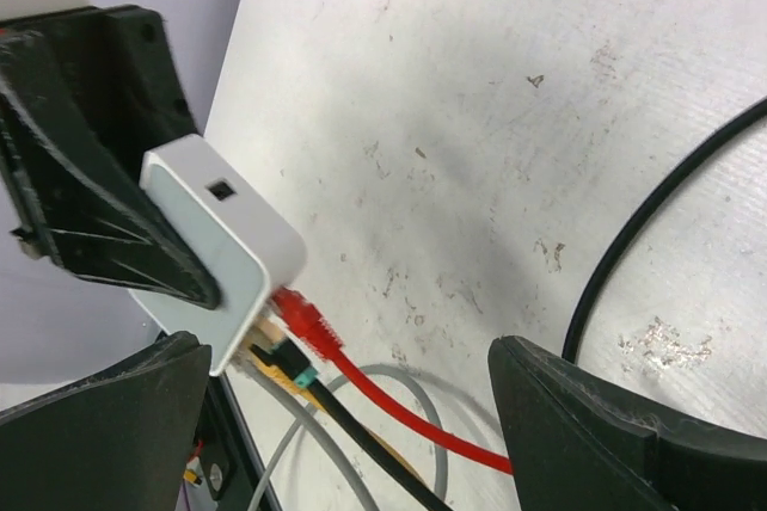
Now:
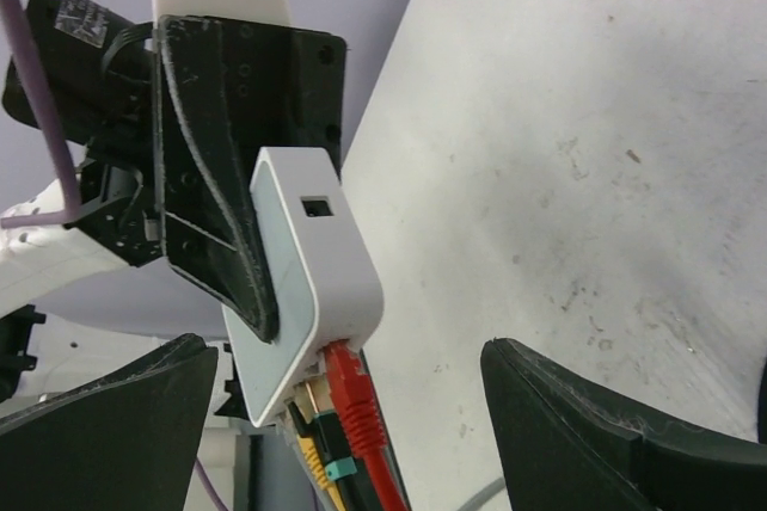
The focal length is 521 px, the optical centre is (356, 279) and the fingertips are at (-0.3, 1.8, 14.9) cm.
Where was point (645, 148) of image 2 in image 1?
[428, 145]
